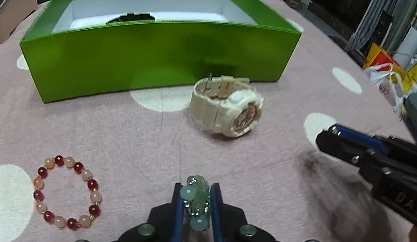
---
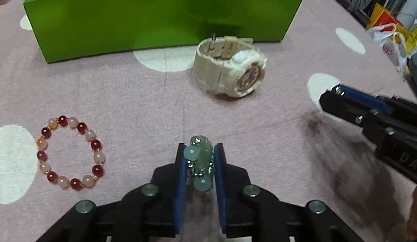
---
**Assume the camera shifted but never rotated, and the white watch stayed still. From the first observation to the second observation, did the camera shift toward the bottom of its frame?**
yes

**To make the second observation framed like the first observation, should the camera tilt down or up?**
up

